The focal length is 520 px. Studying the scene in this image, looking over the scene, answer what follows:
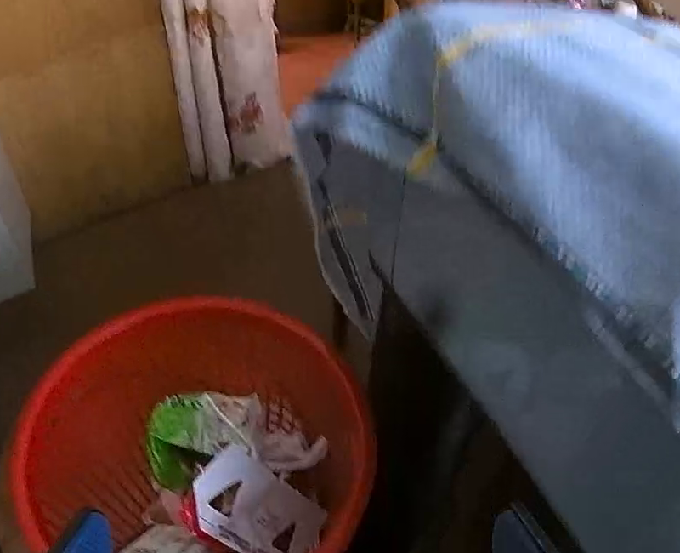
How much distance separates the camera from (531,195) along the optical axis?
0.13 metres

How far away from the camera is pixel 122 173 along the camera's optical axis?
146.1 centimetres

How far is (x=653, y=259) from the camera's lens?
0.356 ft

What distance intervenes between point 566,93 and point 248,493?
25.3cm

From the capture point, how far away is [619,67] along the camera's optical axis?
0.500 ft

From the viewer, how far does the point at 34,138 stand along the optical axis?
49.50 inches

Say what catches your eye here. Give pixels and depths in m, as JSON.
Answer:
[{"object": "white folded card", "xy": [256, 502], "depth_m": 0.275}, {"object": "basket", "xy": [99, 379], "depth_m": 0.315}, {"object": "green wrapper", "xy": [171, 434], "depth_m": 0.287}]

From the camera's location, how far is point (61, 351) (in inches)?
38.24

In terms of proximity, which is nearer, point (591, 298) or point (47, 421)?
point (591, 298)

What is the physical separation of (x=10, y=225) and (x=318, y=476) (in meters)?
1.08

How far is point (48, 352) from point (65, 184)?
627 mm

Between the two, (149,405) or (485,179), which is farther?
(149,405)

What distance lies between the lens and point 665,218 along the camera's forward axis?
10.9 centimetres

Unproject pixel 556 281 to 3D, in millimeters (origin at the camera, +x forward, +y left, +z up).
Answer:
(128, -56, 0)

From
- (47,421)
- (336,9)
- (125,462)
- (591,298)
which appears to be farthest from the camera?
(336,9)

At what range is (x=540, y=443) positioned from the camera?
16.4 centimetres

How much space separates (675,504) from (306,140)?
0.18 metres

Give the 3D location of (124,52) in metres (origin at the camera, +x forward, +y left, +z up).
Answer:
(1.275, 0.574, 0.645)
